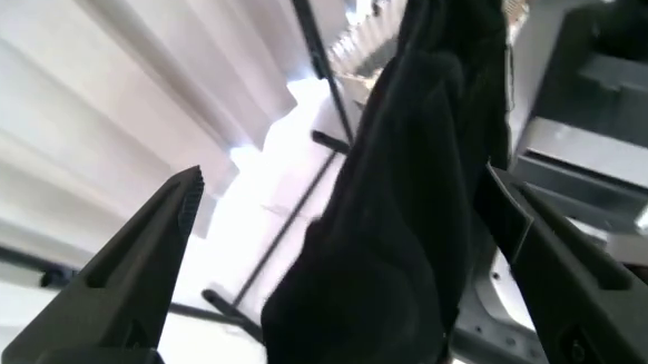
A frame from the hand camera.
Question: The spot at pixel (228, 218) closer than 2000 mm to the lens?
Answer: Yep.

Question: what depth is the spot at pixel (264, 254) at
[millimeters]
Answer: 1289

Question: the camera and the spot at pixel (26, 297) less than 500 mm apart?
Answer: Nope.

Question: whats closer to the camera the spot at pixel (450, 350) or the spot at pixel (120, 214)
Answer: spot at pixel (450, 350)

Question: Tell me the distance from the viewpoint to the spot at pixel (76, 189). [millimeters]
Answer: 980

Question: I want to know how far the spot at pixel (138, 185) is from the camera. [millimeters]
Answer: 1112

